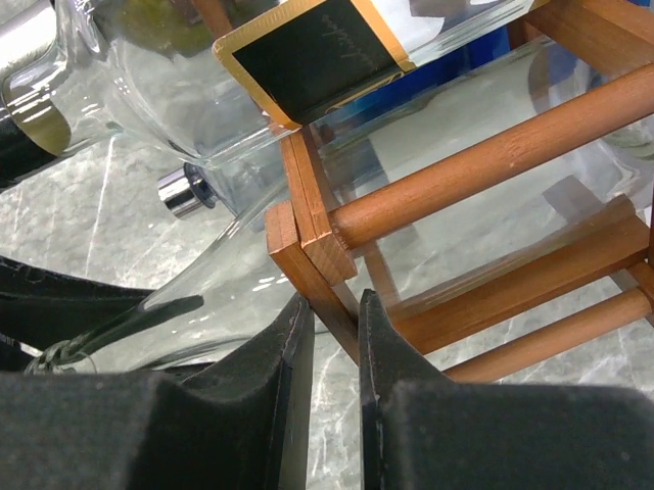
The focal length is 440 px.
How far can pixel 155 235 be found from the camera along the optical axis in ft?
1.247

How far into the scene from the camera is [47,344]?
0.211m

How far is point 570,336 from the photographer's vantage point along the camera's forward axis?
0.572ft

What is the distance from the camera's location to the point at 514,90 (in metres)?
0.152

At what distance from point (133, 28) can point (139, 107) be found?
2.3 cm

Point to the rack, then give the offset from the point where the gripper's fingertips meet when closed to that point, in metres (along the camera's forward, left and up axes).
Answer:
(516, 153), offset (-0.031, -0.048, 0.043)

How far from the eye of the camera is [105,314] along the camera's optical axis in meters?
0.209

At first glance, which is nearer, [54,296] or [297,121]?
[297,121]

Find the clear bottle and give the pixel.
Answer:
(220, 296)

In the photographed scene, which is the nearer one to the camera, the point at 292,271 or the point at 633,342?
the point at 292,271

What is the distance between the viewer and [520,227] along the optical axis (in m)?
0.176

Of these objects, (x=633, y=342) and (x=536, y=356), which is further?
(x=633, y=342)

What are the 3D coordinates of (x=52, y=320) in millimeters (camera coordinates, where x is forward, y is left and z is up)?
(197, 117, -32)

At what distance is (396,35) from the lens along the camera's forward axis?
0.418 ft

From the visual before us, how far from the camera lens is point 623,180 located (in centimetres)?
16.3

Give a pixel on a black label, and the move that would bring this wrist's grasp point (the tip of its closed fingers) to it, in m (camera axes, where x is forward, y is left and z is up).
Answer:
(322, 46), offset (-0.024, 0.005, 0.074)

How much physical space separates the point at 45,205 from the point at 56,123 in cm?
28.8

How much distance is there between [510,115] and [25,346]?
0.230 metres

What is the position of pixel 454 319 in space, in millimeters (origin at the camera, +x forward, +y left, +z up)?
(180, -53, -31)
